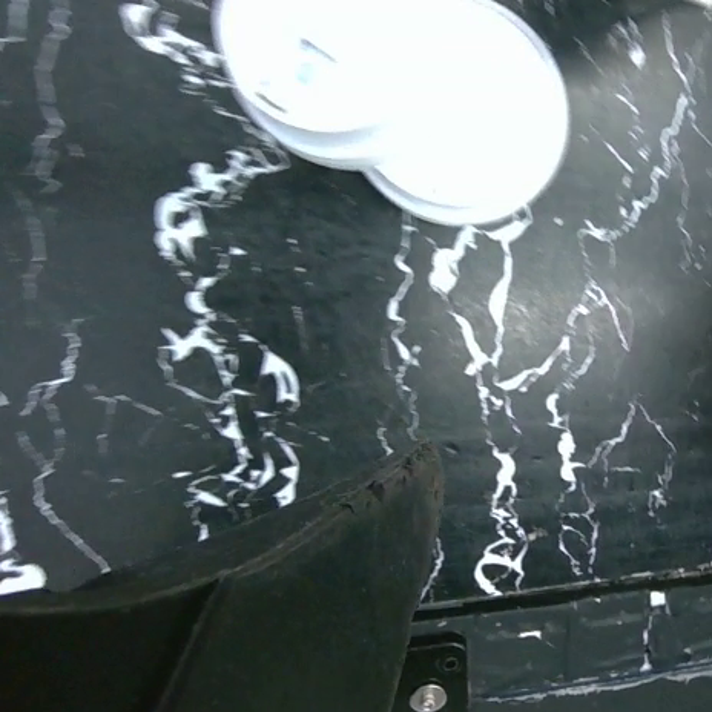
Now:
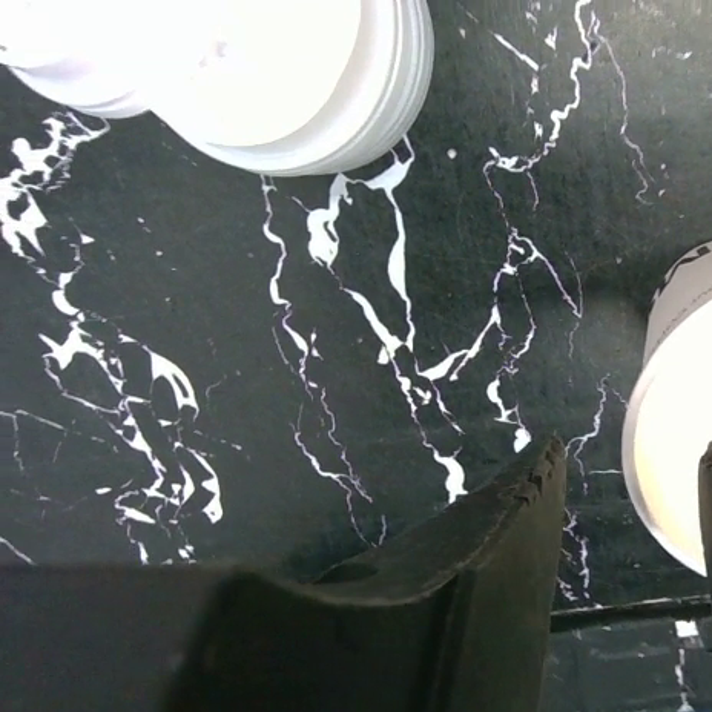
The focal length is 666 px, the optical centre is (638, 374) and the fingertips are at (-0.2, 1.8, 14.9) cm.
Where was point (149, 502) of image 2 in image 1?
[224, 486]
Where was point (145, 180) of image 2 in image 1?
[306, 209]
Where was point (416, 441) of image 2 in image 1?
[481, 439]
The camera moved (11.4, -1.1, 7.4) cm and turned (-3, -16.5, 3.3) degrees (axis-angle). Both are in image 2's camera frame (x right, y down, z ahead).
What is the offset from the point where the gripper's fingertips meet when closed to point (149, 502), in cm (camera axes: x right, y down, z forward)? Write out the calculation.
Match in image 1: (224, 486)
Lens distortion: small
With the camera's turn undone = (224, 486) rotated by (3, 16.5, -3.3) degrees = (462, 455)
Shift in x = 462 − 149 = 313 px
Pixels from centre = 462 − 638 = -176 px
Depth = (focal length × move right − pixels from centre × move ahead) / shift = (666 × 11.4 − (-176) × 7.4) / 313 = (7592.4 − (-1302.4)) / 313 = 8894.8 / 313 = 28.4 cm
Right of the camera ≈ -21.2 cm
Down from the camera ≈ 5.5 cm
Offset = (right, down, depth) − fingertips = (-21.2, 5.5, 28.4) − (-0.2, 1.8, 14.9) = (-21.0, 3.7, 13.5) cm
Between the fingers? no
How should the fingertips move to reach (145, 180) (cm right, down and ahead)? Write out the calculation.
Match in image 1: (306, 209)
Lens distortion: small
With the camera's turn undone = (306, 209) rotated by (3, 16.5, -3.3) degrees = (509, 201)
Shift in x = 509 − 145 = 364 px
Pixels from centre = 509 − 638 = -129 px
Depth = (focal length × move right − pixels from centre × move ahead) / shift = (666 × 11.4 − (-129) × 7.4) / 364 = (7592.4 − (-954.6)) / 364 = 8547 / 364 = 23.5 cm
Right of the camera ≈ -17.7 cm
Down from the camera ≈ -7.0 cm
Offset = (right, down, depth) − fingertips = (-17.7, -7.0, 23.5) − (-0.2, 1.8, 14.9) = (-17.5, -8.8, 8.6) cm
Between the fingers? no
